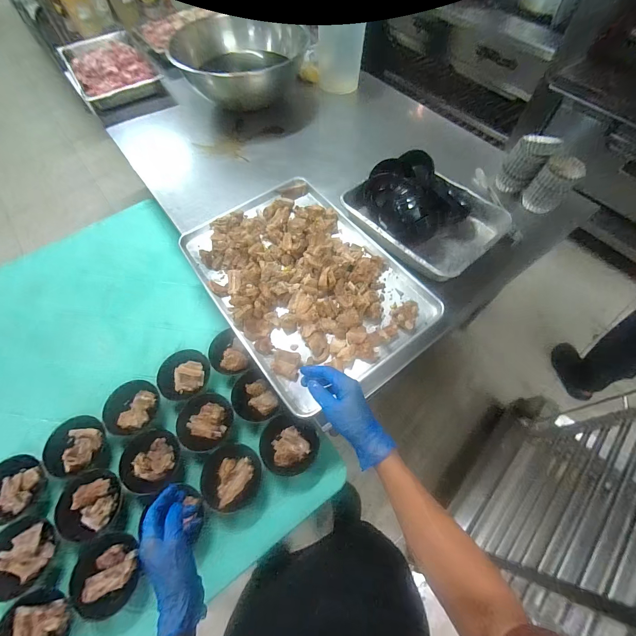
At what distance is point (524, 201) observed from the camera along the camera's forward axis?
944 mm

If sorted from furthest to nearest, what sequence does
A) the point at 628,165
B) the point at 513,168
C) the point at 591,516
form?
the point at 628,165
the point at 513,168
the point at 591,516

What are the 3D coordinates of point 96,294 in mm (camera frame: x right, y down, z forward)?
(-713, -75, 984)

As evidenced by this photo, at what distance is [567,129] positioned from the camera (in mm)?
1483

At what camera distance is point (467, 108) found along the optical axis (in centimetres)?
219.7

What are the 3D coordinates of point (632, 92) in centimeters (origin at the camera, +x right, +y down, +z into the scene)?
(129.1, -92.5, 125.5)

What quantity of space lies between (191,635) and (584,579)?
2.254ft

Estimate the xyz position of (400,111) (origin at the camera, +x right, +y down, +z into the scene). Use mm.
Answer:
(328, -823, 1220)

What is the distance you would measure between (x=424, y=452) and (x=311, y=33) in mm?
1806

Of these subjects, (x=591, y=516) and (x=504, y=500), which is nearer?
(x=591, y=516)

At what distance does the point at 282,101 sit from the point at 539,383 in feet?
5.932

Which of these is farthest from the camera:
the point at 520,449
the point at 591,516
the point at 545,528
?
the point at 520,449

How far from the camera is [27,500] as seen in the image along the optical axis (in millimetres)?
678

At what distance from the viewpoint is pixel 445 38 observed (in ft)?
6.527

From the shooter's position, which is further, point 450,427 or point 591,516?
point 450,427

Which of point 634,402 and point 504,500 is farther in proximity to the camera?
point 504,500

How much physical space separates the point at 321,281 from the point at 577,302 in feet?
5.606

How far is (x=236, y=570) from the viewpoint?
2.133 feet

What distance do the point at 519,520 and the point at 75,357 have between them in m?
1.341

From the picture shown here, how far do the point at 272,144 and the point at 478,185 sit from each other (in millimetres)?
744

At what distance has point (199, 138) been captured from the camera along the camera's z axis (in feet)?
3.911

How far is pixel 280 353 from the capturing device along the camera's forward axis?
2.367 ft

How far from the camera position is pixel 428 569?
382 millimetres
